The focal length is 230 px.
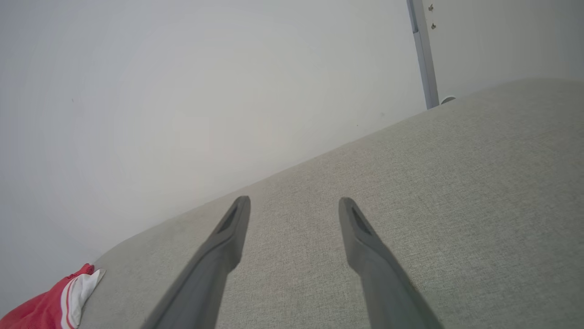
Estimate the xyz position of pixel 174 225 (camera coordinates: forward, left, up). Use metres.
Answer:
(0.521, 0.273, -0.100)

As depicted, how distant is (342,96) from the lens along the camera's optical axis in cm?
54.3

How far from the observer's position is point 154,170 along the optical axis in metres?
0.633

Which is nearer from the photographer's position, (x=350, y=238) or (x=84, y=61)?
(x=350, y=238)

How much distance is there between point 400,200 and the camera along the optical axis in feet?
0.828

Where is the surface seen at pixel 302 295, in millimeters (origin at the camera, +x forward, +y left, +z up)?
(212, -10, -107)

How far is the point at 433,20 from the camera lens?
0.472 meters

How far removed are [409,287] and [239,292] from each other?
8.89 inches

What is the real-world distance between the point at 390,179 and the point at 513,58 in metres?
0.529

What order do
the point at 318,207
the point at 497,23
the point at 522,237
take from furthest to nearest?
the point at 497,23 → the point at 318,207 → the point at 522,237

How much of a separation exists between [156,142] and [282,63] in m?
0.386

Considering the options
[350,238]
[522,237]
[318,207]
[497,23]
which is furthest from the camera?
[497,23]

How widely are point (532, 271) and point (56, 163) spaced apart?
970 mm

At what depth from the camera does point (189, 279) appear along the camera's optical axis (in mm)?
69

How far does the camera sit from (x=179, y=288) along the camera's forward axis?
0.066 m

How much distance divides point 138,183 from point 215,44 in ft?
1.460

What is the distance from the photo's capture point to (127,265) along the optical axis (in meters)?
0.457

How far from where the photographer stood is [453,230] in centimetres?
19.7

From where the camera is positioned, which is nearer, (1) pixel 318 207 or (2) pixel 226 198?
(1) pixel 318 207

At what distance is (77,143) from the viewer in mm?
589

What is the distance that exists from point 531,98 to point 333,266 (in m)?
0.353

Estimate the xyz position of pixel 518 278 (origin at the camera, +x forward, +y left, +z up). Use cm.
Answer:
(14.8, -15.6, -6.7)

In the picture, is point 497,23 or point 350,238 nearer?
point 350,238
